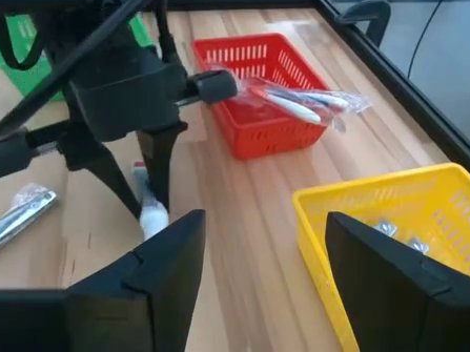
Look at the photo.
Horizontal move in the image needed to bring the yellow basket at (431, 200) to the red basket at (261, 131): left.
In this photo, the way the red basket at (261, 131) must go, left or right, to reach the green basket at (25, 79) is left.
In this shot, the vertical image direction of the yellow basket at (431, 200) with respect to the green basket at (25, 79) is down.
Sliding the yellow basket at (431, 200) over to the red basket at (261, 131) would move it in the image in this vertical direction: up.
